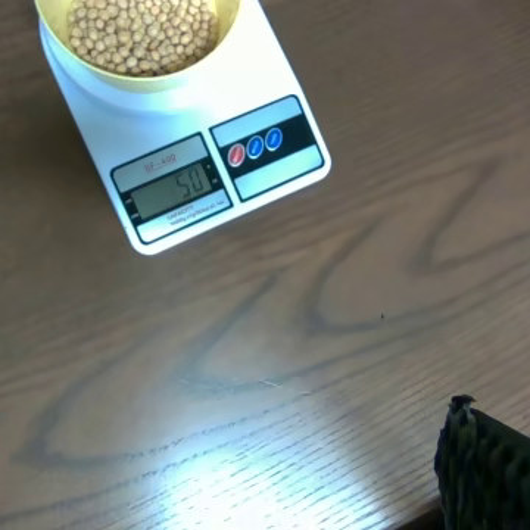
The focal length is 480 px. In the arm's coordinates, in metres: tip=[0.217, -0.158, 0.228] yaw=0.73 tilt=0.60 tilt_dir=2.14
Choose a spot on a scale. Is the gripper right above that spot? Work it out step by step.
Scale: at (203, 147)
Going straight down, the gripper lands at: (176, 361)
Offset right in the picture: about 0.015 m
Offset up in the picture: about 0.143 m
Picture right, in the arm's axes = (cos(yaw), sin(yaw)) = (cos(0.73), sin(0.73)) = (0.745, 0.667)
Picture up, in the arm's axes = (-sin(yaw), cos(yaw)) = (-0.667, 0.745)
Move = offset right * picture right + offset up * picture up = 0.015 * (0.745, 0.667) + 0.143 * (-0.667, 0.745) = (-0.084, 0.117) m
Goal = tip + move = (0.217, -0.158) + (-0.084, 0.117) = (0.133, -0.041) m
Distance to move = sqrt((-0.084)^2 + 0.117^2) = 0.144 m
Lined up (within 0.02 m)? 0.144 >= 0.02, so no
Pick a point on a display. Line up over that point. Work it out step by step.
Display: at (184, 186)
Going straight down, the gripper lands at: (176, 361)
Offset right in the picture: about 0.003 m
Offset up in the picture: about 0.117 m
Picture right, in the arm's axes = (cos(yaw), sin(yaw)) = (cos(0.73), sin(0.73)) = (0.745, 0.667)
Picture up, in the arm's axes = (-sin(yaw), cos(yaw)) = (-0.667, 0.745)
Move = offset right * picture right + offset up * picture up = 0.003 * (0.745, 0.667) + 0.117 * (-0.667, 0.745) = (-0.076, 0.089) m
Goal = tip + move = (0.217, -0.158) + (-0.076, 0.089) = (0.141, -0.069) m
Distance to move = sqrt((-0.076)^2 + 0.089^2) = 0.117 m
Lined up already (within 0.02 m)? 0.117 >= 0.02, so no
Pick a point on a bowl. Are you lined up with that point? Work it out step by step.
Bowl: at (131, 81)
Going straight down, the gripper lands at: (176, 361)
Offset right in the picture: about -0.031 m
Offset up in the picture: about 0.159 m
Picture right, in the arm's axes = (cos(yaw), sin(yaw)) = (cos(0.73), sin(0.73)) = (0.745, 0.667)
Picture up, in the arm's axes = (-sin(yaw), cos(yaw)) = (-0.667, 0.745)
Move = offset right * picture right + offset up * picture up = -0.031 * (0.745, 0.667) + 0.159 * (-0.667, 0.745) = (-0.129, 0.098) m
Goal = tip + move = (0.217, -0.158) + (-0.129, 0.098) = (0.088, -0.060) m
Distance to move = sqrt((-0.129)^2 + 0.098^2) = 0.162 m
Lined up (within 0.02 m)? 0.162 >= 0.02, so no
